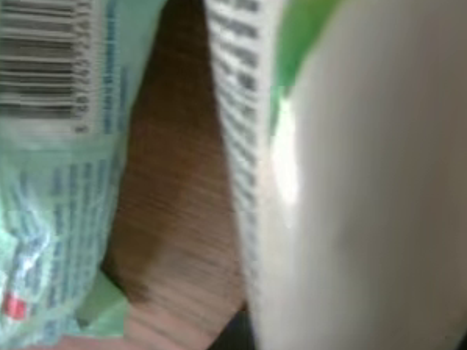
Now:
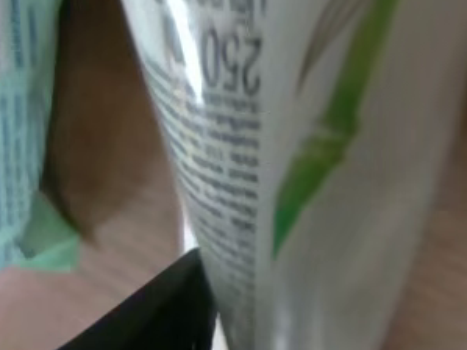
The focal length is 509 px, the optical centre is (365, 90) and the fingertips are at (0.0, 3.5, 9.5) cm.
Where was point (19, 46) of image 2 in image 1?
[109, 108]
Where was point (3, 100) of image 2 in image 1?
[88, 167]
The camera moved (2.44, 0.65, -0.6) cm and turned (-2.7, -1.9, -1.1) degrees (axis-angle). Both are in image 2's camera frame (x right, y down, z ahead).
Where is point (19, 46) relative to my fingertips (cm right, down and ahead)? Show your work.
Match in image 1: (109, 108)
Lens distortion: small
Corrected for the turn = (109, 108) rotated by (2.7, 1.9, 1.1) degrees = (130, 79)
Shift in x = 130 - 19 = 111 px
Pixels from centre = 130 - 365 = -235 px
Depth = (focal length · move right - pixels from centre · move ahead) / shift = (509 · 2.44 - (-235) · (-0.6)) / 111 = (1241.96 - 141) / 111 = 1100.96 / 111 = 9.9 cm
Right of the camera = (x - centre x) · depth / focal length = (19 - 365) · 9.9 / 509 = -6.7 cm
Down from the camera = (y - centre y) · depth / focal length = (46 - 90) · 9.9 / 509 = -0.9 cm
From the fingertips = (right, down, depth) - fingertips = (-6.7, -0.9, 9.9) - (0.0, 3.5, 9.5) = (-6.7, -4.4, 0.4) cm
Between the fingers? no
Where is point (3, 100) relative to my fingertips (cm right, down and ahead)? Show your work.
Match in image 1: (88, 167)
Lens distortion: small
Corrected for the turn = (88, 167) rotated by (2.7, 1.9, 1.1) degrees = (110, 136)
Shift in x = 110 - 3 = 107 px
Pixels from centre = 110 - 365 = -255 px
Depth = (focal length · move right - pixels from centre · move ahead) / shift = (509 · 2.44 - (-255) · (-0.6)) / 107 = (1241.96 - 153) / 107 = 1088.96 / 107 = 10.2 cm
Right of the camera = (x - centre x) · depth / focal length = (3 - 365) · 10.2 / 509 = -7.3 cm
Down from the camera = (y - centre y) · depth / focal length = (100 - 90) · 10.2 / 509 = 0.2 cm
From the fingertips = (right, down, depth) - fingertips = (-7.3, 0.2, 10.2) - (0.0, 3.5, 9.5) = (-7.3, -3.3, 0.7) cm
Between the fingers? no
